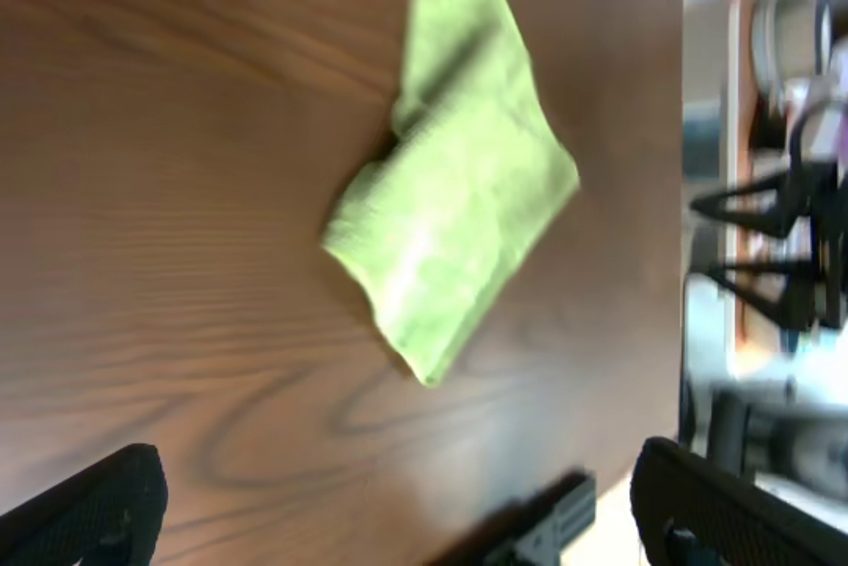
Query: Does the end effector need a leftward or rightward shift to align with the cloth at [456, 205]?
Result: Right, judging by the image.
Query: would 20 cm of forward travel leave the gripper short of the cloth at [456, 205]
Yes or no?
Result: Yes
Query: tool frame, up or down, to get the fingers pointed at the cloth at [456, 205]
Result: Go down.
